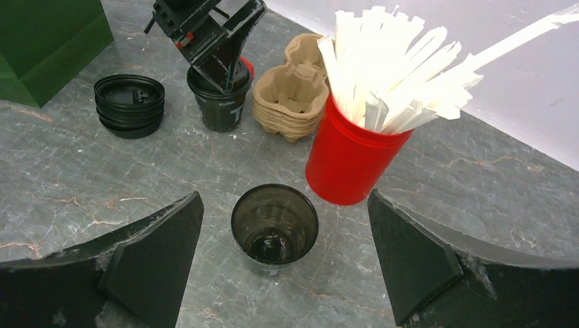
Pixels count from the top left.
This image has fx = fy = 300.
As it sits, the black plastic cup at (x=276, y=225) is 0.093 meters tall.
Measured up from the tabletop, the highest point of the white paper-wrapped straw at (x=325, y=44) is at 0.212 meters.
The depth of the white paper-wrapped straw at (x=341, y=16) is 0.310 meters.
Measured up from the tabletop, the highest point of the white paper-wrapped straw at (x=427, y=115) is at 0.205 meters.
